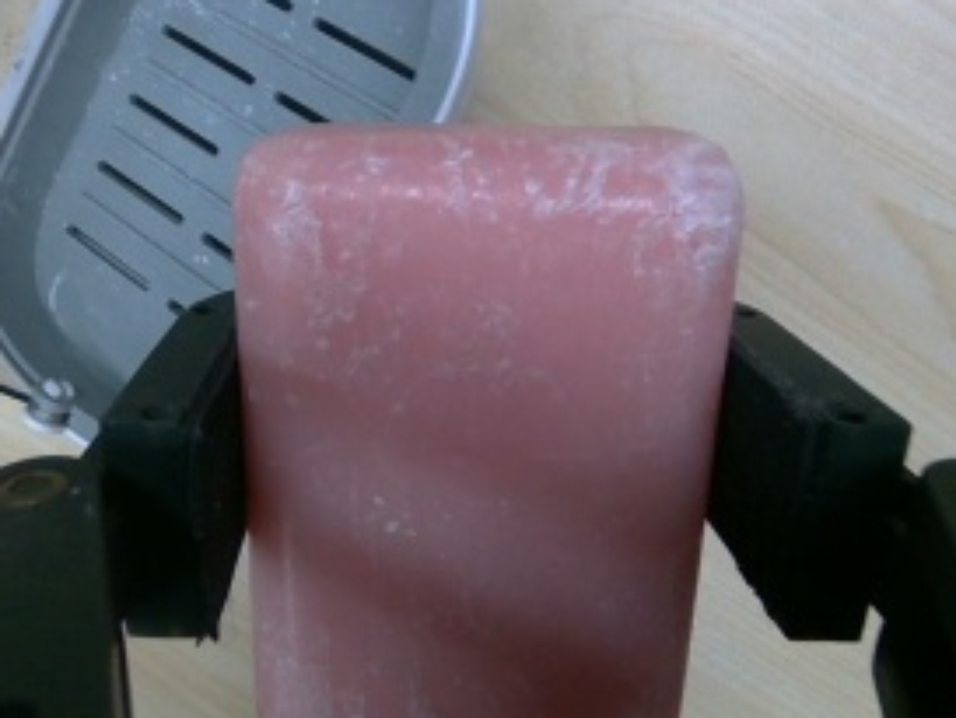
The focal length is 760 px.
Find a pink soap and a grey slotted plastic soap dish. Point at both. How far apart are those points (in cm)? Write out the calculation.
Pink soap: at (488, 267), depth ≈ 7.3 cm
Grey slotted plastic soap dish: at (260, 12), depth ≈ 15.7 cm
Gap in the image plane ≈ 6.7 cm
Depth gap = 15.7 - 7.3 = 8.4 cm
Straight-line distance = √(gap in the image plane² + depth gap²) = √(6.7² + 8.4²) = 10.7 cm
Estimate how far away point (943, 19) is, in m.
0.17
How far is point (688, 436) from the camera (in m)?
0.08
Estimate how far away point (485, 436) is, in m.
0.08
